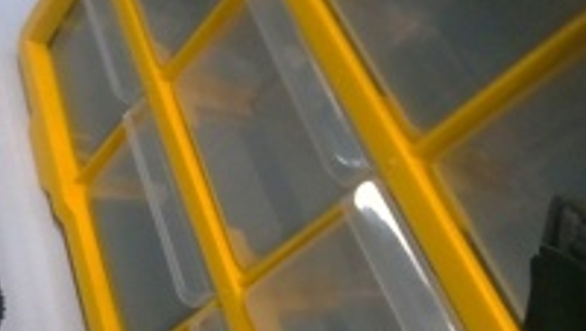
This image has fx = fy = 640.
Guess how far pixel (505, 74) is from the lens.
21.1 cm
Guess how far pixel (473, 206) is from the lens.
21.7 cm
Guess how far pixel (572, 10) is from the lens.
20.3 cm
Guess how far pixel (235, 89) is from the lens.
29.8 cm
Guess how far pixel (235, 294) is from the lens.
27.1 cm
